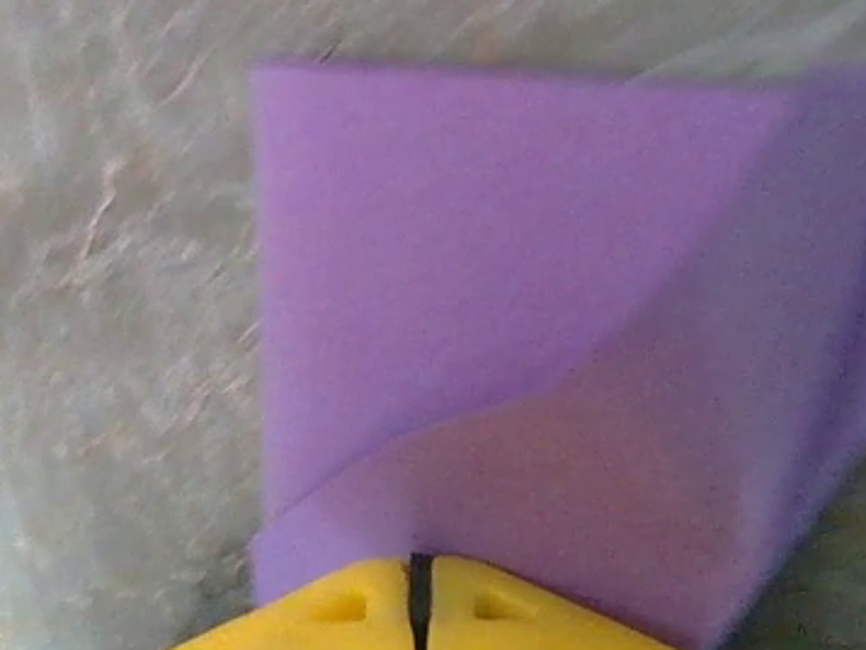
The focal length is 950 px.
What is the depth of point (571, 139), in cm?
8.0
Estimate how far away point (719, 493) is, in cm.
7.4
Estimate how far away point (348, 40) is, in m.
0.10
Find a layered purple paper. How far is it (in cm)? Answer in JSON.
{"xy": [595, 331], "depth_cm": 8.0}
